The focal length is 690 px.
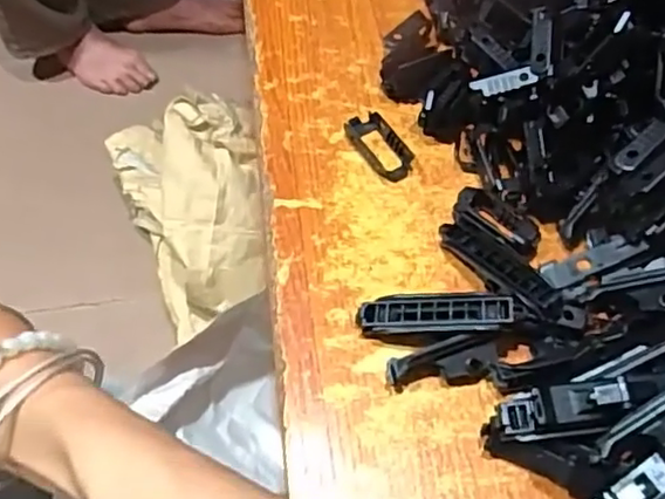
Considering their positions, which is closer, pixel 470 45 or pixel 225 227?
pixel 470 45

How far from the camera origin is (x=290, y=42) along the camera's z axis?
46.4 centimetres

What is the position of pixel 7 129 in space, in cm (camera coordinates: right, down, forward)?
(-52.8, -20.1, 119.0)

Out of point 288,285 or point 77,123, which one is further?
point 77,123

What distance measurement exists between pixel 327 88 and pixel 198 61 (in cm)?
85.0

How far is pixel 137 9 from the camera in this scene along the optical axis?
47.51 inches

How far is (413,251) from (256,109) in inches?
5.42

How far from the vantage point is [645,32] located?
346mm

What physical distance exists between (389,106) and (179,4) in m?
0.905

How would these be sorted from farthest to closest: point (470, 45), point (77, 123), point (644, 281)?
point (77, 123)
point (470, 45)
point (644, 281)

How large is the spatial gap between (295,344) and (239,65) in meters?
0.963

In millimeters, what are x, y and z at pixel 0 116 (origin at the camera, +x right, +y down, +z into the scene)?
(-542, -223, 1196)

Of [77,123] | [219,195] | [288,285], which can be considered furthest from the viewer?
[77,123]

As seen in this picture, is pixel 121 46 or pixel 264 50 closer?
pixel 264 50

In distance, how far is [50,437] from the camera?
269 mm

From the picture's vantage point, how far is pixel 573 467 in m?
0.302

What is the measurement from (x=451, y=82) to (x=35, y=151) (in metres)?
0.941

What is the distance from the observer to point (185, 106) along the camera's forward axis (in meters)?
0.889

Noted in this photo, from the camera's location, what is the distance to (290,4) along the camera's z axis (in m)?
0.482

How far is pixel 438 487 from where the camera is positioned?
32.0 centimetres

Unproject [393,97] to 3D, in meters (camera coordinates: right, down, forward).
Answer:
(0.039, -0.098, 0.437)

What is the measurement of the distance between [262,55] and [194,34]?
0.849m

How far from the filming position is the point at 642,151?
0.332m
